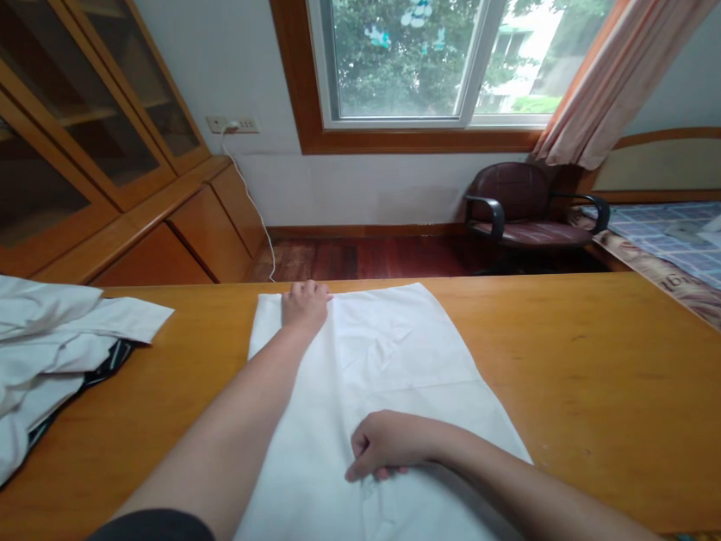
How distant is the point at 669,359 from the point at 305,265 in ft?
5.132

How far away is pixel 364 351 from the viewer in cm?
45.8

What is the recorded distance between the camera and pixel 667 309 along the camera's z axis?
54.0 cm

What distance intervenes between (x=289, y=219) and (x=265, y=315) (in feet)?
4.610

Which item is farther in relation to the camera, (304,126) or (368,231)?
(368,231)

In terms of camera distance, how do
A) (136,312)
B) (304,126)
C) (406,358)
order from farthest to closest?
(304,126) > (136,312) > (406,358)

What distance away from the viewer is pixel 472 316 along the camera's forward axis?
545mm

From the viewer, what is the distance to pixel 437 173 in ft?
5.193

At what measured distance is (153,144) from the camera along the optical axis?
1.043 meters

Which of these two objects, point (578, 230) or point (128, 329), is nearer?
point (128, 329)

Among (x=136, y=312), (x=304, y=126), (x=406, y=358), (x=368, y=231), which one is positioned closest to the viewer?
(x=406, y=358)

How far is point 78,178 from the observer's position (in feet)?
2.539

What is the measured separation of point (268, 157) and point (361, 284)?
135.4cm

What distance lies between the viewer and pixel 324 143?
1443mm

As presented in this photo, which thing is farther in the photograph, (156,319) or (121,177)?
(121,177)

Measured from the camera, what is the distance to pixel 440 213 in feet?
5.862

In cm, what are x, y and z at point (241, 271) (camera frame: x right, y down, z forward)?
(-64.5, 1.2, 149.2)

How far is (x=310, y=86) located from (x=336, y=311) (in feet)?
4.617

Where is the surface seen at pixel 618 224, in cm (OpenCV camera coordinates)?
(133.6, -31.2, 135.3)

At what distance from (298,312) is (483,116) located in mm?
1634

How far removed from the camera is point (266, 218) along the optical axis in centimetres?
176.8

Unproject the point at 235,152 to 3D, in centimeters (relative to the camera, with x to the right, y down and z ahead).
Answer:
(-66.0, -83.1, 145.9)

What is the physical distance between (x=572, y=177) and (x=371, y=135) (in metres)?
1.158
